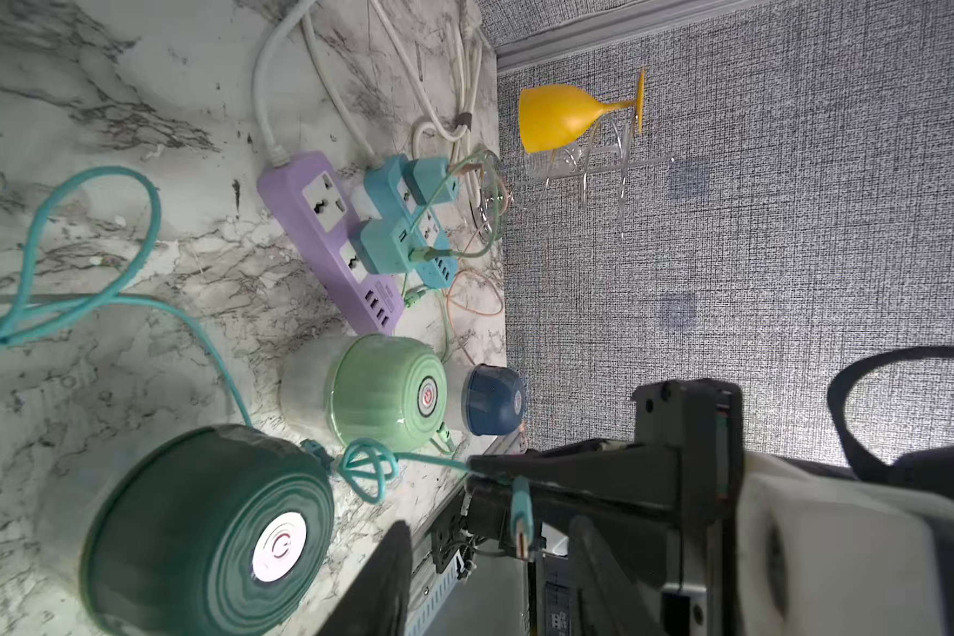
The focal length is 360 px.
how far ahead along the gripper direction is the purple power strip near x=319, y=223
Answer in a sentence.

The axial distance from the jaws to the purple power strip near x=319, y=223 is 8.7 inches.

Tell me whether the purple power strip near x=319, y=223 is above or below the gripper axis in the wrist view, and how far. Answer in a sentence.

To bring the jaws onto the purple power strip near x=319, y=223 vertically in the wrist view, the gripper should travel 1.2 inches up.

The purple power strip near x=319, y=223: left or right of the hand? Answer in a sentence.

With the gripper as reference, the purple power strip near x=319, y=223 sits to the left.

